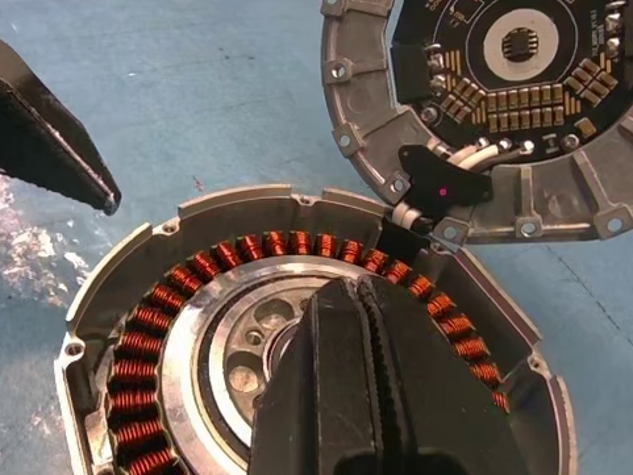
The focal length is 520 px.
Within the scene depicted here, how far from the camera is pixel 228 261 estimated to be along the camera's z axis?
0.386 feet

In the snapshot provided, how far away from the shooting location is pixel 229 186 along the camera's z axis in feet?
0.577

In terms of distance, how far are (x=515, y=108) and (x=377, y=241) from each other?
0.045 metres

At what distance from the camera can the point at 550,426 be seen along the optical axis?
0.336 feet

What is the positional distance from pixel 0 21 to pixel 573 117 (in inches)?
9.37

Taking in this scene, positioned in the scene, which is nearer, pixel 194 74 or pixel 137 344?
pixel 137 344

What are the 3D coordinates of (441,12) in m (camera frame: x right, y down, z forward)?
(0.029, -0.053, 0.122)

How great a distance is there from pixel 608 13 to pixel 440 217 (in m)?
0.055

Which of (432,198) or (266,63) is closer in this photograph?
(432,198)

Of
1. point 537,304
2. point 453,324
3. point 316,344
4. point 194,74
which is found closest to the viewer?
point 316,344

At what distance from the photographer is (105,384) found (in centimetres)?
9.7

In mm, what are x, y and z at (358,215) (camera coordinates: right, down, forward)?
(10, -6, 131)

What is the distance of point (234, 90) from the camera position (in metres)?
0.218

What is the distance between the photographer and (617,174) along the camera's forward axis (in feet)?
0.370

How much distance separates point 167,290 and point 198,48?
16.6 cm

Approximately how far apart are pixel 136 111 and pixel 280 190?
100mm

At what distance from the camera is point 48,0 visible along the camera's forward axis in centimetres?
24.4

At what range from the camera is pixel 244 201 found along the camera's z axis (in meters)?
0.123

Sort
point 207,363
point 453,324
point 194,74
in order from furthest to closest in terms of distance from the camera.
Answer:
point 194,74
point 453,324
point 207,363

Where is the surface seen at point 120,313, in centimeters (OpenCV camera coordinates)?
(-4.1, 1.6, 10.7)

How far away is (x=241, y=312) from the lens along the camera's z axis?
0.350ft

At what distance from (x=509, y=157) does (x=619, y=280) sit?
9.7 cm
